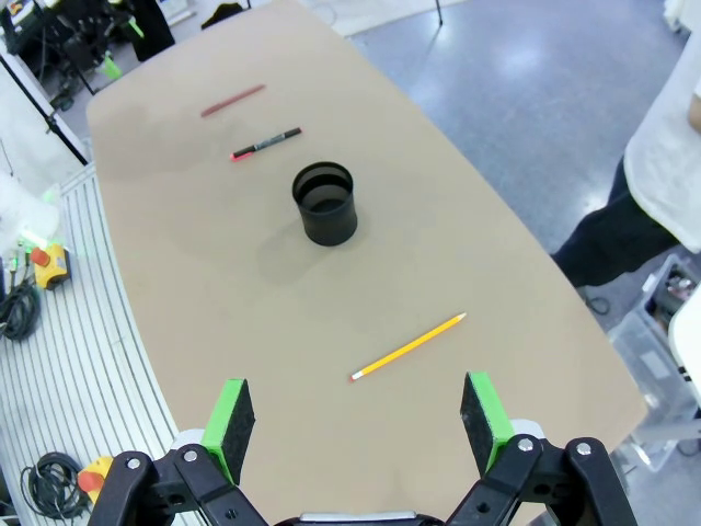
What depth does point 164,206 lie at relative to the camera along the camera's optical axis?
2.110 feet

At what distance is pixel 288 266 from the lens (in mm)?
584

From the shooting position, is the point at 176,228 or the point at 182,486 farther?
the point at 176,228

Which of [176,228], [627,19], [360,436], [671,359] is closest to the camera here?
[360,436]

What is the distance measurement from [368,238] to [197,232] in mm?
278

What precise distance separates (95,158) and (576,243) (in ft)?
4.078

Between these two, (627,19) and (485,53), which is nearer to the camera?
(485,53)

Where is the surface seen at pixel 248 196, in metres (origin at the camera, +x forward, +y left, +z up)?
(0.636, 0.169, 0.125)

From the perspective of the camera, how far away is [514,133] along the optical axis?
180.4cm

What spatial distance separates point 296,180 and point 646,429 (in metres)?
1.609

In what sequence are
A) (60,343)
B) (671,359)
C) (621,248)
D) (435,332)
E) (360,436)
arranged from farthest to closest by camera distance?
1. (671,359)
2. (621,248)
3. (60,343)
4. (435,332)
5. (360,436)

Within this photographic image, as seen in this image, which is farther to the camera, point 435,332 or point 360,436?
point 435,332

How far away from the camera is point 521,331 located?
1.716ft

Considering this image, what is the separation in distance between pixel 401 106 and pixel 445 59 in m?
1.696

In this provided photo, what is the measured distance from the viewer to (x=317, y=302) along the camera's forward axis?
0.560 m

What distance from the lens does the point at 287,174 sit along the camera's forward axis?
2.119 ft

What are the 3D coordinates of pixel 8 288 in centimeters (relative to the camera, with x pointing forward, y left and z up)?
(74.4, 87.2, -4.2)

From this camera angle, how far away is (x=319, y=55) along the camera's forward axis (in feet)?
2.488

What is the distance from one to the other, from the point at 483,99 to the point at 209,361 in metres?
1.941

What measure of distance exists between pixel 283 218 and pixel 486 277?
0.322 m

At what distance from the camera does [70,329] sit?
714mm

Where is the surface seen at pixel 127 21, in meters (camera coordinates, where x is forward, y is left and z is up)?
(0.469, 0.352, 0.396)

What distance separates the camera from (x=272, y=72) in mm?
748
